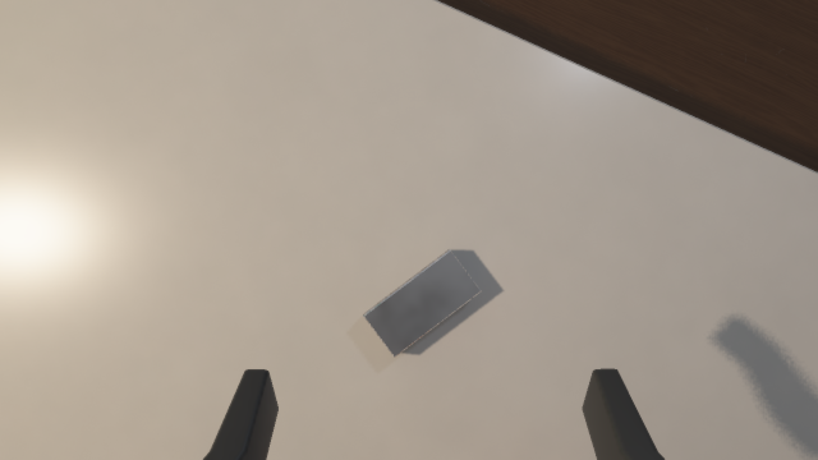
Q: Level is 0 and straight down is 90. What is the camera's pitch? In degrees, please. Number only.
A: 88
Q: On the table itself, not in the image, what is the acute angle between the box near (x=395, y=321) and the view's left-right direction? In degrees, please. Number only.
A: 37
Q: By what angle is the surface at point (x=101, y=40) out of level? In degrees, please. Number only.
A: 0
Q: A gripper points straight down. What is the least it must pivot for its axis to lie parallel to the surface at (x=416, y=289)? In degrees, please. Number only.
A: 90
